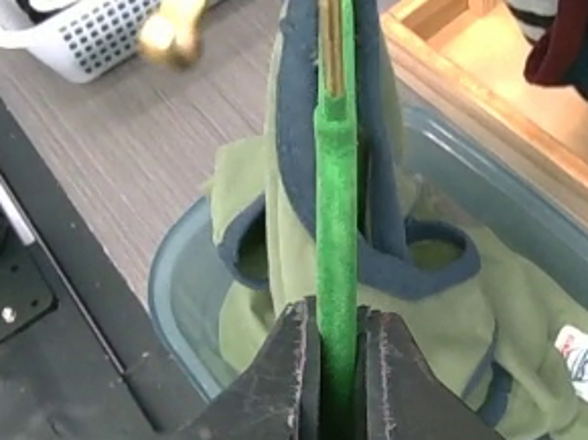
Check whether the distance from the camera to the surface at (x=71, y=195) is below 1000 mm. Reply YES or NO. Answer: YES
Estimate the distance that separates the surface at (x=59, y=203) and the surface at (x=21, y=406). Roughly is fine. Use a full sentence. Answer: A string stretched from the surface at (x=59, y=203) to the surface at (x=21, y=406) would measure 180 mm.
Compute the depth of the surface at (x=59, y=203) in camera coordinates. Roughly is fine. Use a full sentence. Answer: The camera's distance to the surface at (x=59, y=203) comes out to 703 mm.
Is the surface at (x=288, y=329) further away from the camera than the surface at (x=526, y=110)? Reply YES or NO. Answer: NO
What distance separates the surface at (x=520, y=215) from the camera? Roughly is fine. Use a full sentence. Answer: From where the picture was taken, the surface at (x=520, y=215) is about 541 mm away.
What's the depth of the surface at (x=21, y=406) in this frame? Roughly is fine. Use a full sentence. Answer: The estimated depth of the surface at (x=21, y=406) from the camera is 608 mm.
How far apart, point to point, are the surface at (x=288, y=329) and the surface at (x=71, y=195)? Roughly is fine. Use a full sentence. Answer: Going straight from the surface at (x=288, y=329) to the surface at (x=71, y=195) covers 611 mm.
